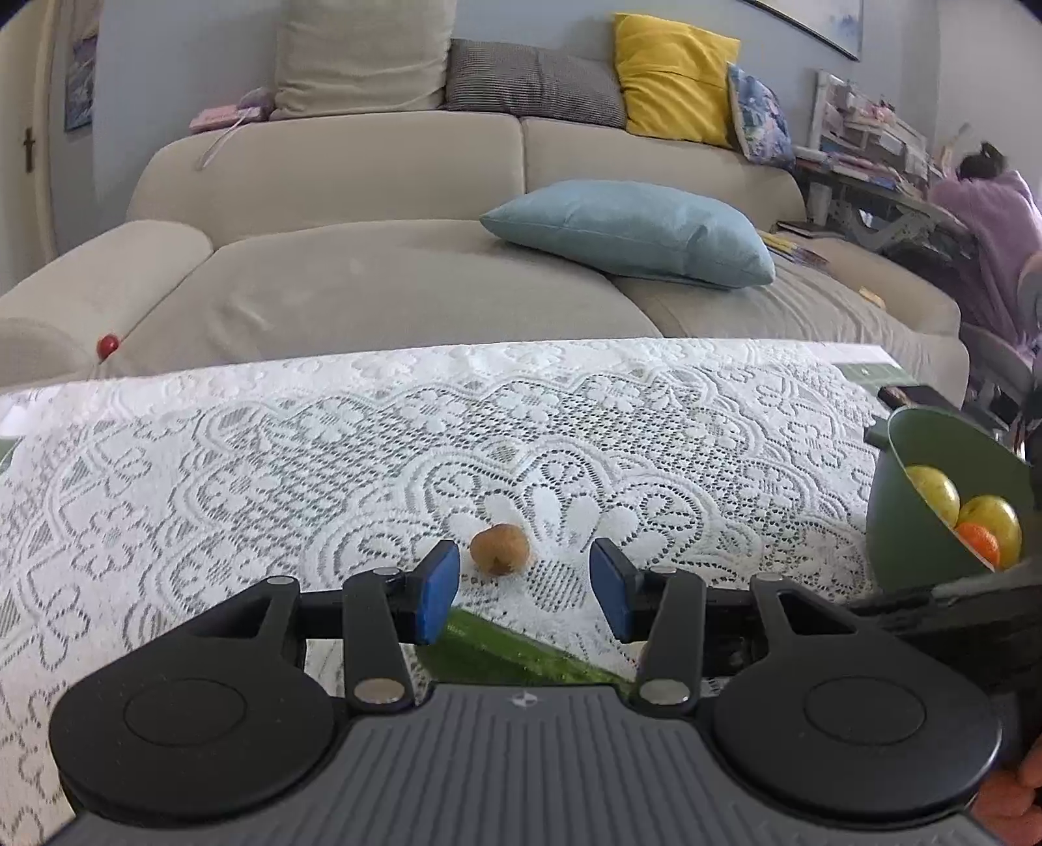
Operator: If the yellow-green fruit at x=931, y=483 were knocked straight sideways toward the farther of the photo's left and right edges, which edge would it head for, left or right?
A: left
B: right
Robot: A: left
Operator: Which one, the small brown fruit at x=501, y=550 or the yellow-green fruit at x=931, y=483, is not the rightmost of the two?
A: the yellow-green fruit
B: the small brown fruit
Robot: B: the small brown fruit
